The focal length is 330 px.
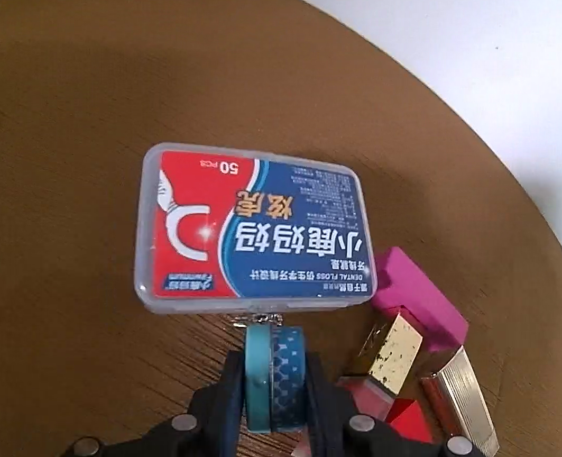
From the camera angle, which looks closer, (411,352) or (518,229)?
(411,352)

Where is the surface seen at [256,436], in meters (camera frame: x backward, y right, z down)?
(-0.119, -0.010, 0.088)

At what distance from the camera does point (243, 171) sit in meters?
0.12

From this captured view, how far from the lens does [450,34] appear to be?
0.24 meters

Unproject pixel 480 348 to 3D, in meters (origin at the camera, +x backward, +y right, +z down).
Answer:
(-0.188, 0.141, 0.078)

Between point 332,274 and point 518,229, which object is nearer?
point 332,274

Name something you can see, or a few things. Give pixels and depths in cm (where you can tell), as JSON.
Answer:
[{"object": "pink box", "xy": [420, 299], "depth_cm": 14.3}, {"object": "pink gloss tube", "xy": [369, 397], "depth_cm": 12.3}, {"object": "brown table", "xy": [65, 146], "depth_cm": 13.7}, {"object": "gold-capped lipstick", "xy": [393, 357], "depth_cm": 13.3}, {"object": "clear dental floss box", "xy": [250, 236]}]

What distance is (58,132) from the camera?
0.14 m

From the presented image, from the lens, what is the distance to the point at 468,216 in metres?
0.23

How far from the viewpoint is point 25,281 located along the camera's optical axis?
108 millimetres

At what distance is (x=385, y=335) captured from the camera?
0.14 metres

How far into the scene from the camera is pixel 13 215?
0.379ft

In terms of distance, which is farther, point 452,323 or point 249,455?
point 452,323

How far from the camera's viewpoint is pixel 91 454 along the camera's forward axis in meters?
0.06

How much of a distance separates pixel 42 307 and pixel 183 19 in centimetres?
21.5

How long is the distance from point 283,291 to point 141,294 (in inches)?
1.90

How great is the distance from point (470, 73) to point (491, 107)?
4.2 cm

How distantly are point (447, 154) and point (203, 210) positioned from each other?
0.743 ft
